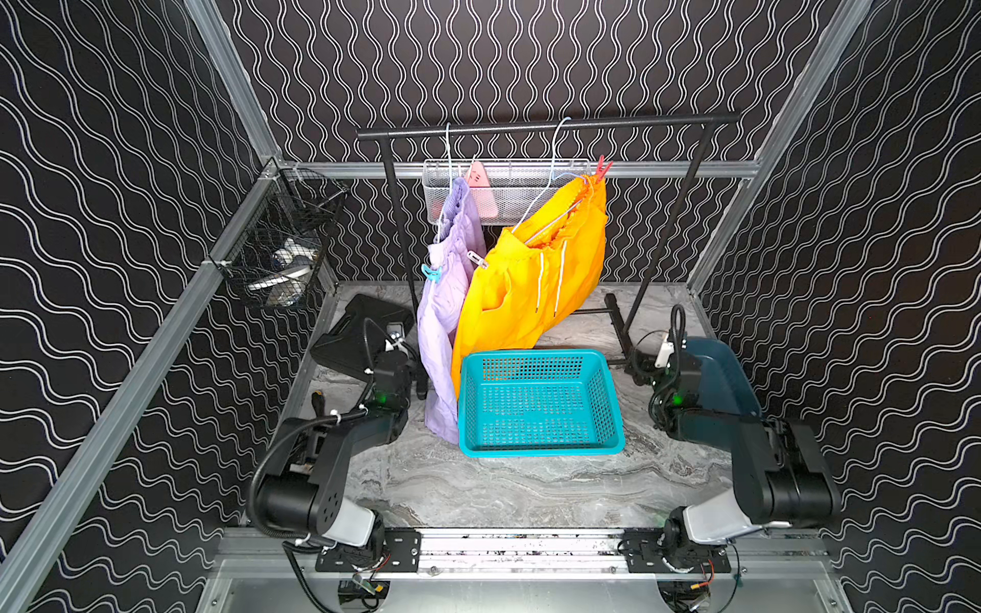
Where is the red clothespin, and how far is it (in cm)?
(602, 171), 79.1 cm
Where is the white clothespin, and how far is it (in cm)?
(470, 254), 62.9 cm
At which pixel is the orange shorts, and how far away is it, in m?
(536, 277), 0.801 m
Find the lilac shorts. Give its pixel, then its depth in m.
(438, 300), 0.627 m
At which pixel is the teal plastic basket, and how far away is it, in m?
(514, 403), 0.972 m
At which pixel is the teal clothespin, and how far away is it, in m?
(430, 274), 0.575 m
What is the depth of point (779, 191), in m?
0.90
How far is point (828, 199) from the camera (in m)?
0.77
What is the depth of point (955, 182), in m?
0.54
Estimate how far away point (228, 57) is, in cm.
75.1
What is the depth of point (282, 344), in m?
1.01
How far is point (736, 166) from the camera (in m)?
0.95
